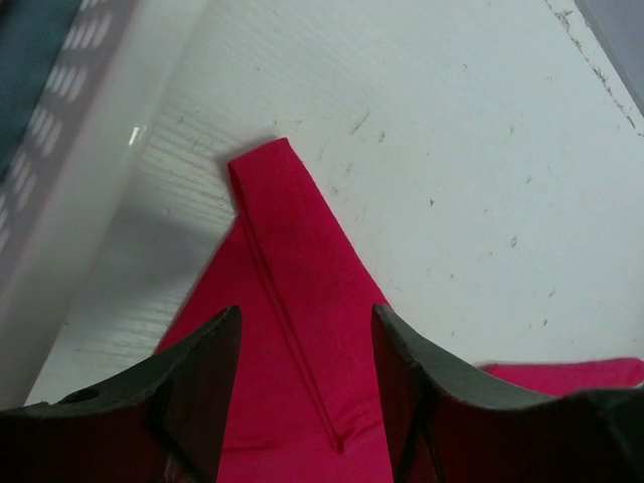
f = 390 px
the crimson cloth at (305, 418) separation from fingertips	9.9 centimetres
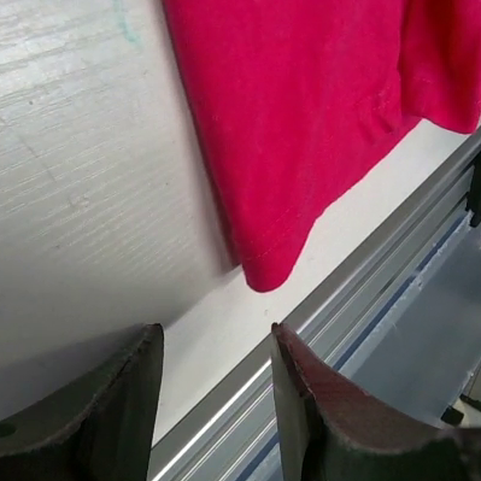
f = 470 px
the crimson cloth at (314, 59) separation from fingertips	8.9 centimetres
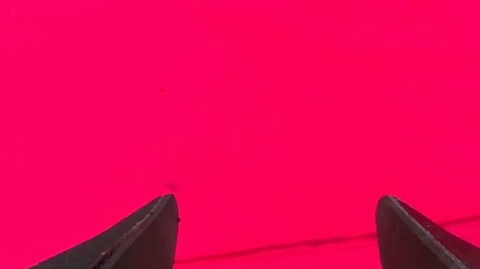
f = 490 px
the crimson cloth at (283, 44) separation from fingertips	18.5 centimetres
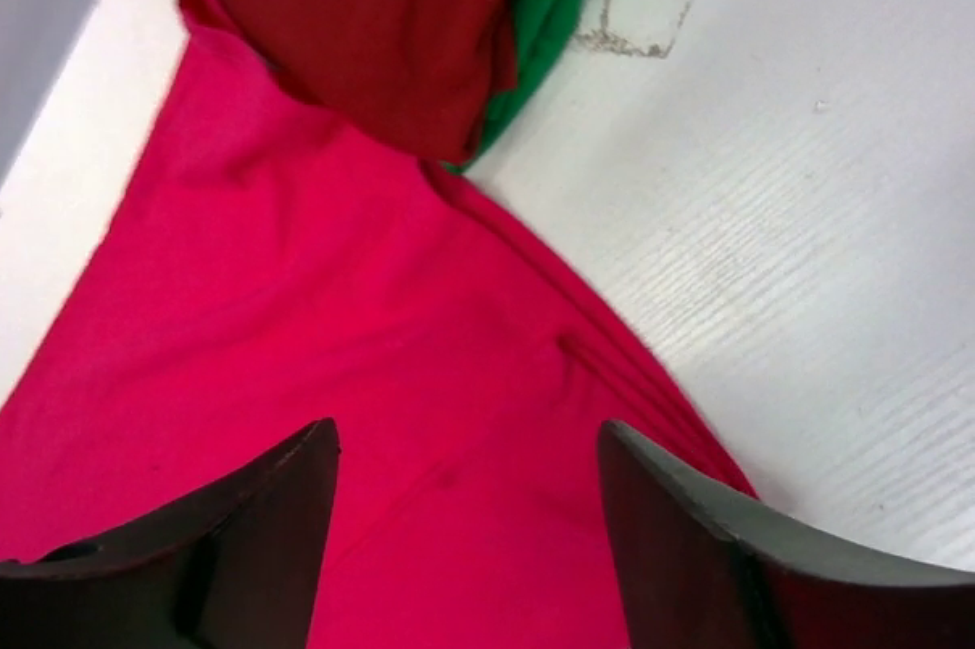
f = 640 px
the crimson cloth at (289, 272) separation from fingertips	19.2 centimetres
